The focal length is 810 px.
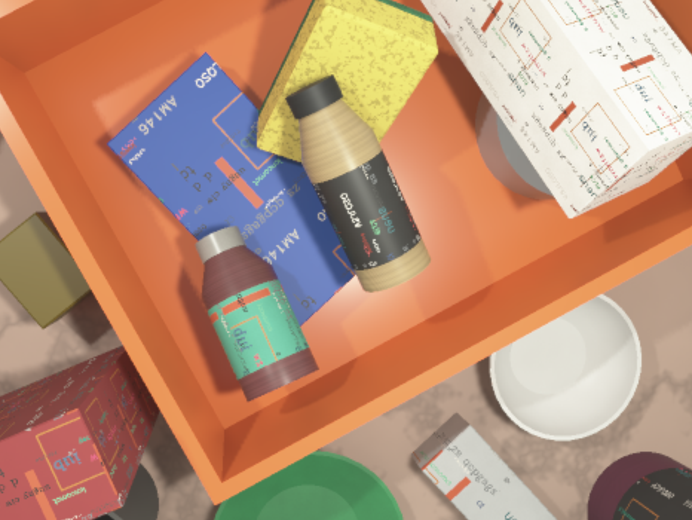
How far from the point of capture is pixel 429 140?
22.86 inches

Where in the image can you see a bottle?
(251, 315)

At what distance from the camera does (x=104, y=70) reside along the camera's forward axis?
1.796 ft

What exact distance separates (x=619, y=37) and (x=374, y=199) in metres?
0.16

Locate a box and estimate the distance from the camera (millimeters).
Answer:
[235, 182], 528 millimeters

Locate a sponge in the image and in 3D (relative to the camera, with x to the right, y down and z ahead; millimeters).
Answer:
(358, 57), at (7, -113, 457)

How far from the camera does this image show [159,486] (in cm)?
57.1

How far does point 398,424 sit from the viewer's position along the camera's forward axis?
23.33 inches

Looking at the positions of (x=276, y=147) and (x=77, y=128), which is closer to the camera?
(x=276, y=147)

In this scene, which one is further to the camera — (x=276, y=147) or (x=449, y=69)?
(x=449, y=69)

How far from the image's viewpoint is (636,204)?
1.981 ft

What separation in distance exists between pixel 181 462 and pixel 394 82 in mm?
305

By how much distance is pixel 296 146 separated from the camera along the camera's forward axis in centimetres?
50.3

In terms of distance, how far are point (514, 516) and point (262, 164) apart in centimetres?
30.1

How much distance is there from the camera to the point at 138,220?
0.56 metres

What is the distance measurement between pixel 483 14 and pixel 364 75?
80 millimetres

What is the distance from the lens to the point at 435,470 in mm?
559

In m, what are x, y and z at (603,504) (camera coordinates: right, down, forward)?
(0.188, 0.178, 0.593)

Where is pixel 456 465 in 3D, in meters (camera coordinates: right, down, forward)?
(0.077, 0.143, 0.561)
